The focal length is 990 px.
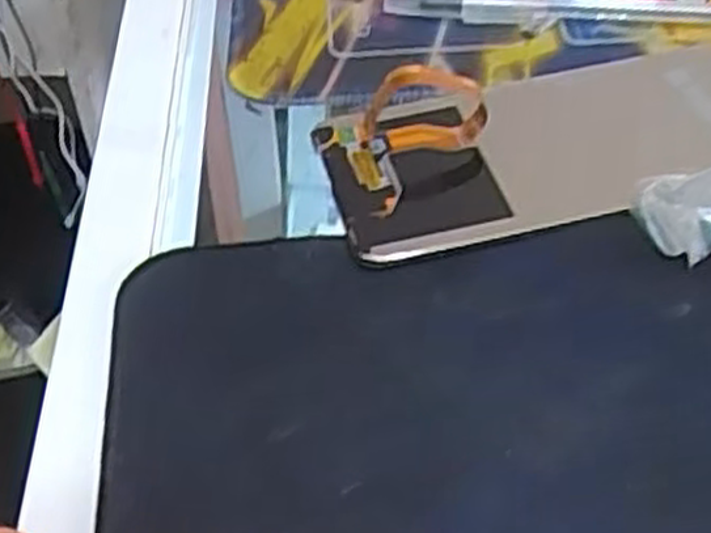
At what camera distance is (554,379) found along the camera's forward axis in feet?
0.912

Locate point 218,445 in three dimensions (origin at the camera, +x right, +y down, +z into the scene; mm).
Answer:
(-37, 49, 269)

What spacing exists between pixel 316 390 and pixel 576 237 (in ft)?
0.335

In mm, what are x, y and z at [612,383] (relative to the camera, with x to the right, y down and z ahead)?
(71, 32, 279)

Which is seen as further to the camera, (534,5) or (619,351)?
(534,5)

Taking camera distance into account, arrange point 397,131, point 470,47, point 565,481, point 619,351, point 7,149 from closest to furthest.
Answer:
point 565,481, point 619,351, point 397,131, point 470,47, point 7,149

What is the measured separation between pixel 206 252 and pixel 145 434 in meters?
0.071

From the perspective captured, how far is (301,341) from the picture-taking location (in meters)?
0.291

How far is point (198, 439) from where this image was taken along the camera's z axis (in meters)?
0.270

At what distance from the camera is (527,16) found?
0.395m

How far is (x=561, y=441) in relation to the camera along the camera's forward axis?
10.48 inches

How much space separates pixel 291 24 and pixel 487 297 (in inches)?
6.15

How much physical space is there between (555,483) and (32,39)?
87.7cm

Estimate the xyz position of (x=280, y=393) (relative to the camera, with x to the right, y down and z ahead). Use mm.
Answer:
(-21, 35, 276)

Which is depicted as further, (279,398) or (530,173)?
(530,173)

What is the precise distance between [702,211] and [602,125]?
0.070 m

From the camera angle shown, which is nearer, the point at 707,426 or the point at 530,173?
the point at 707,426

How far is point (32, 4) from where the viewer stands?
967 millimetres

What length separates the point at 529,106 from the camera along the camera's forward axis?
14.33 inches

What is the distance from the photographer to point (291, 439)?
0.882ft

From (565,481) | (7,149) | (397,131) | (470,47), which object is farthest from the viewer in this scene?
(7,149)

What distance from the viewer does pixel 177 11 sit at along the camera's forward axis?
396mm

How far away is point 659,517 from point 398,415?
0.234 feet
